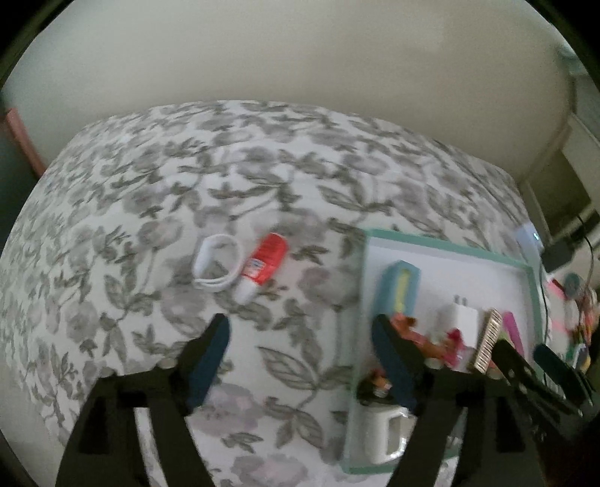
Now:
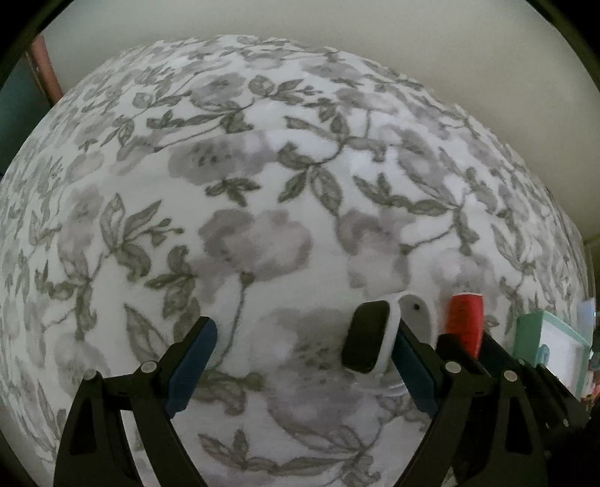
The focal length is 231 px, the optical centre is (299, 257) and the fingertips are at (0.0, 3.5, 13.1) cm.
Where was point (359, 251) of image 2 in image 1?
[205, 225]
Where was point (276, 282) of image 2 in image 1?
[167, 247]
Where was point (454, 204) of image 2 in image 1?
[280, 183]
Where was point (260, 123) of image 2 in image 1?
[166, 173]
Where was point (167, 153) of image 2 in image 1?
[122, 201]
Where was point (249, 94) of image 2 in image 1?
[163, 156]
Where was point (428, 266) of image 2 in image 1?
[249, 223]
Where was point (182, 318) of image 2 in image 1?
[129, 273]
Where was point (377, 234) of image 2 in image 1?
[216, 214]
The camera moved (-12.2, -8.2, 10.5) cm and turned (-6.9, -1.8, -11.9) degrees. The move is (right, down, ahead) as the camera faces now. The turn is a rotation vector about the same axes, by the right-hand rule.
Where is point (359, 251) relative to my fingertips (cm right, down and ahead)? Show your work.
Same point in image 1: (205, 225)
Lens distortion: too large to triangulate
Estimated depth: about 13.6 cm
Right of the camera = (x - centre x) * depth / focal length = (359 - 299) * 13.6 / 231 = 3.5 cm
Down from the camera = (y - centre y) * depth / focal length = (251 - 257) * 13.6 / 231 = -0.4 cm
From the fingertips = (right, down, depth) - fingertips = (3.5, -0.4, 13.6) - (0.0, 3.5, 13.1) = (3.5, -3.9, 0.5) cm
Would closing now pinch that exact spot? no
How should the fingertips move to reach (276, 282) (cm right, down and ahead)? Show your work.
Same point in image 1: (167, 247)
Lens distortion: too large to triangulate
Estimated depth: about 12.6 cm
Right of the camera = (x - centre x) * depth / focal length = (276 - 299) * 12.6 / 231 = -1.3 cm
Down from the camera = (y - centre y) * depth / focal length = (282 - 257) * 12.6 / 231 = 1.4 cm
From the fingertips = (right, down, depth) - fingertips = (-1.3, 1.4, 12.6) - (0.0, 3.5, 13.1) = (-1.3, -2.1, -0.5) cm
Would closing now pinch that exact spot? no
